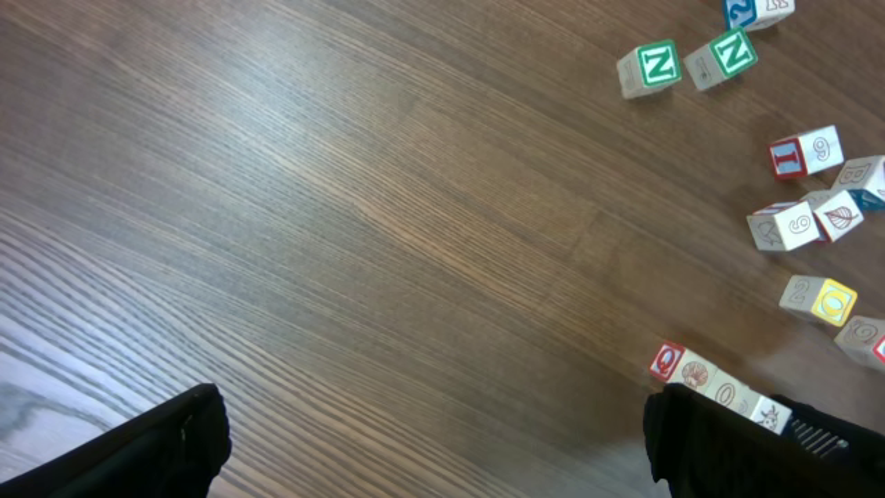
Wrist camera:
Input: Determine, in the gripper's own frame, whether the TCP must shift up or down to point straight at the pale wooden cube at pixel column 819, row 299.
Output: Shift down.
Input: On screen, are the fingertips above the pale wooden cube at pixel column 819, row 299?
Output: No.
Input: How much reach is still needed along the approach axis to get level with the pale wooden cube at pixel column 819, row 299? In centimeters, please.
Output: It's 21.6 cm.
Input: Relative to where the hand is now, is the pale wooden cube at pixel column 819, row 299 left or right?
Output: Right, as far as I can tell.
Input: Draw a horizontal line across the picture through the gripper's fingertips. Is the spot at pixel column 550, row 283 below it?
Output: No.
